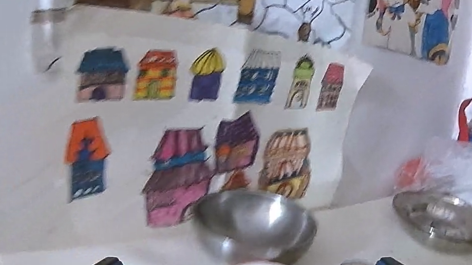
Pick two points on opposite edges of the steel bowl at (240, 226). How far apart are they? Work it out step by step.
True size ≈ 12.2 cm
Opposite edges: (193, 225), (316, 227)
Size in the image = √((316 − 193)² + (227 − 225)²) = 123 px
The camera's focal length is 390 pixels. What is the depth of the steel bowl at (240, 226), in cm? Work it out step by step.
Distance = focal length × true size / size in the image = 390 × 12.2 / 123 = 38.7 cm
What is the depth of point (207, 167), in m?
0.42
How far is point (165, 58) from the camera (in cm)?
35.0
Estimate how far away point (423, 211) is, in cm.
53.4
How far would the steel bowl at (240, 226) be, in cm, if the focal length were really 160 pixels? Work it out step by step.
Distance = focal length × true size / size in the image = 160 × 12.2 / 123 = 15.9 cm
